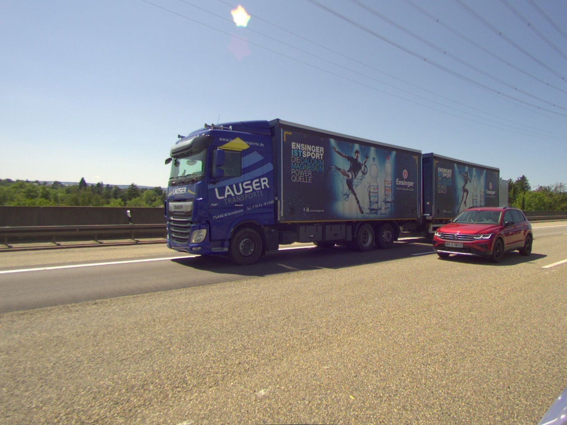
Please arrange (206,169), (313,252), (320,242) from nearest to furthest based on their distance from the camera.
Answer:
(206,169) < (313,252) < (320,242)

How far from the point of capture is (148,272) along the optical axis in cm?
826

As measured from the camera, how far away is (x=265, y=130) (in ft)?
32.3

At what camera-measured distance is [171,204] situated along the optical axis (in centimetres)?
993

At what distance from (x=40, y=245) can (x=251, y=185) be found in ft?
27.4

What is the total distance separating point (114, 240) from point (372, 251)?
33.2 feet

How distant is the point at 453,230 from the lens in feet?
34.1

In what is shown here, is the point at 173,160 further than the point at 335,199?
No

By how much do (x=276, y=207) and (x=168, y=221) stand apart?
10.2 feet

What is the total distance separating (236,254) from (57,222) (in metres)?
8.91

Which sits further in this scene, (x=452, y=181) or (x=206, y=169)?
(x=452, y=181)

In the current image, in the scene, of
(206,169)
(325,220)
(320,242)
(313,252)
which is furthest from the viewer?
(320,242)

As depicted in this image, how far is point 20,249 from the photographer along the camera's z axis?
39.0ft

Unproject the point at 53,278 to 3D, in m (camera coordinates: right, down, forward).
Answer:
(-4.74, 1.30, 7.50)

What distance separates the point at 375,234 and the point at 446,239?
10.1 feet

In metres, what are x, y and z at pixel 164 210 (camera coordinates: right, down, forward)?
(-3.45, -0.04, 10.41)

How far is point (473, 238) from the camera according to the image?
996cm

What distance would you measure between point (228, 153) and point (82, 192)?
8016cm

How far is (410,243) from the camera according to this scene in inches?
594

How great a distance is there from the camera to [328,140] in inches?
439

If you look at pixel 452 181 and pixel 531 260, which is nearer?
pixel 531 260

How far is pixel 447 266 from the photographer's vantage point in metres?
9.19

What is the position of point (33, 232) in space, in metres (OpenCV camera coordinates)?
(-8.56, 0.67, 12.48)
